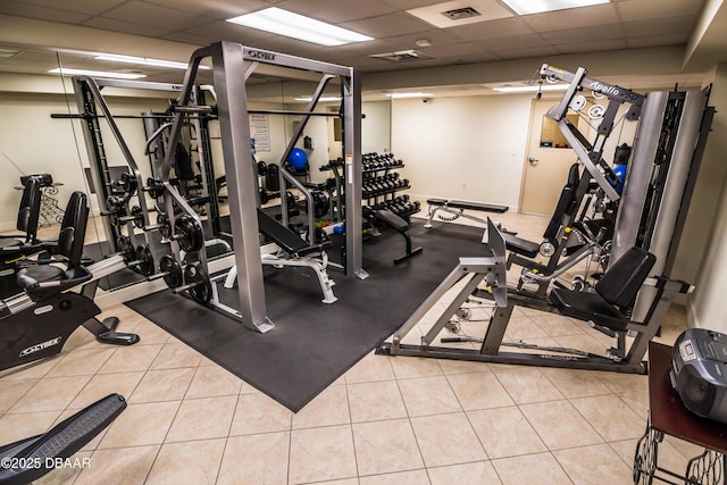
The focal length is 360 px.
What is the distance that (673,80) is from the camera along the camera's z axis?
177 inches

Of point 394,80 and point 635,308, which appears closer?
point 635,308

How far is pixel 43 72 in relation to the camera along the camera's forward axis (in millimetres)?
3105

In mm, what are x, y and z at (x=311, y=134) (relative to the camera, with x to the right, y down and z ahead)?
(-1087, -2269, 7660)

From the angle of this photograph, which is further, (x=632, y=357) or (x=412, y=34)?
(x=412, y=34)

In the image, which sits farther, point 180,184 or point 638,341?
point 180,184

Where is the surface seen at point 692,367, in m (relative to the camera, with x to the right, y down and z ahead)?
(1.10, 0.42, 1.21)

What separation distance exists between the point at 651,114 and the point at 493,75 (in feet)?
8.90

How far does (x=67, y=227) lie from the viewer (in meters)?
2.62

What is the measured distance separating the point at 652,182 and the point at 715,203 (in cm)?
87

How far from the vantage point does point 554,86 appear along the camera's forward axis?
5668 mm

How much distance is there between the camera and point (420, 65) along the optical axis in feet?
17.4

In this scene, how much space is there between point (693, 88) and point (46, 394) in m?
7.92

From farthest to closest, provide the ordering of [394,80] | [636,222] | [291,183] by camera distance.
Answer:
[394,80]
[291,183]
[636,222]

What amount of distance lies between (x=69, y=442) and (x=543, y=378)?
98.5 inches

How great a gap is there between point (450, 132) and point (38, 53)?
623 cm

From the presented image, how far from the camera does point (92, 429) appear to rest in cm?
152

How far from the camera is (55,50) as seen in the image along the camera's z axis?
3158 mm

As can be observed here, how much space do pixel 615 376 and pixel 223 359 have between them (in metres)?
2.63

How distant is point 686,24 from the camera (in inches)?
121

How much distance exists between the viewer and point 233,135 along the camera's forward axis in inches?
97.2

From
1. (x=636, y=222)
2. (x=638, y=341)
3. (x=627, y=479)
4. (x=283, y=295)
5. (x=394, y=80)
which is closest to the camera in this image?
(x=627, y=479)

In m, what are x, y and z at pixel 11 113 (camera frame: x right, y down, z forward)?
(-3.05, -1.12, 3.16)
